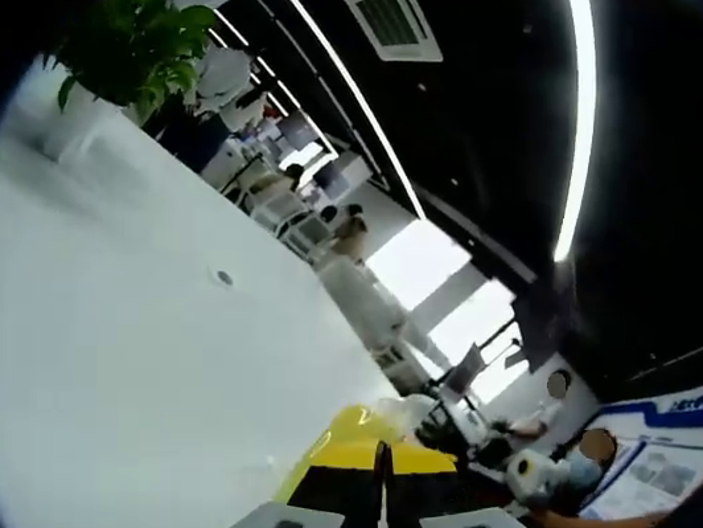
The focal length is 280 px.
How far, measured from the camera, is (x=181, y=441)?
0.189 metres

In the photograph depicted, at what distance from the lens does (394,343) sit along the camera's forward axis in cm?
253.5

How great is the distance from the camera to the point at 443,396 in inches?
37.57

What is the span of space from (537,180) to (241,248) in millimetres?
3043

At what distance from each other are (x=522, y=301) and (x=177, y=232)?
101.2 cm

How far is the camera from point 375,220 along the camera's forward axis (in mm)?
6405

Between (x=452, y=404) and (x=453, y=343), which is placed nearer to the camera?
(x=452, y=404)

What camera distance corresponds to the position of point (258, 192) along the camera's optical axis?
2.717 meters

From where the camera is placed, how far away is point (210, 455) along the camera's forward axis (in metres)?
0.202

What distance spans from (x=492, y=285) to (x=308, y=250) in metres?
3.489

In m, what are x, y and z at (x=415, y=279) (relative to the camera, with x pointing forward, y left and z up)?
(5.493, -1.276, -0.308)

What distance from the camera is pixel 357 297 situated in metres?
1.316

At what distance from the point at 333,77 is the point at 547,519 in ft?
18.228

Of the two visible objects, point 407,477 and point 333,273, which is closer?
point 407,477

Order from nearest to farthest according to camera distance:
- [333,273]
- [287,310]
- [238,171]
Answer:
[287,310]
[333,273]
[238,171]

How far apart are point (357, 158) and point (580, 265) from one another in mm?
5202

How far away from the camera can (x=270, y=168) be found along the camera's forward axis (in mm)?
3165

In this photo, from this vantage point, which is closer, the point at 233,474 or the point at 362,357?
the point at 233,474

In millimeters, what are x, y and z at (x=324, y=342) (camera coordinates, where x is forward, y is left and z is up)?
(741, 76, -210)

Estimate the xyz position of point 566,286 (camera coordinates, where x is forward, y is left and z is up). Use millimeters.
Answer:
(881, -853, -56)

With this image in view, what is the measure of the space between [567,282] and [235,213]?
129.6cm

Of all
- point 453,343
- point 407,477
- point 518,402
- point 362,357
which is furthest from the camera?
point 453,343

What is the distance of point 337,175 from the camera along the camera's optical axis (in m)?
3.780
